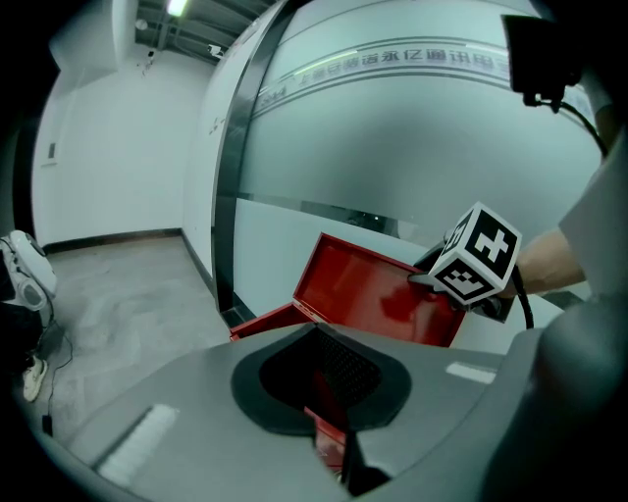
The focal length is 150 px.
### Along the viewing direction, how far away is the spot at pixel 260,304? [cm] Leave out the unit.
69.6

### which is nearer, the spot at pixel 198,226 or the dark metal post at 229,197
dark metal post at 229,197

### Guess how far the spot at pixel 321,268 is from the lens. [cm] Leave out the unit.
37.8

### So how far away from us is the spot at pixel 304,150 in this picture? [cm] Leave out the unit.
43.7

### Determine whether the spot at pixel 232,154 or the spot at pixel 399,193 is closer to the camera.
spot at pixel 399,193

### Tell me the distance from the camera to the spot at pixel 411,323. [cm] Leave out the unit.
25.2

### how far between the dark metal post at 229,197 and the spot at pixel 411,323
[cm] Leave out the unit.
90.1

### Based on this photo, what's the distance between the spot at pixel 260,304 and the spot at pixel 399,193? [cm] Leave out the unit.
73.1

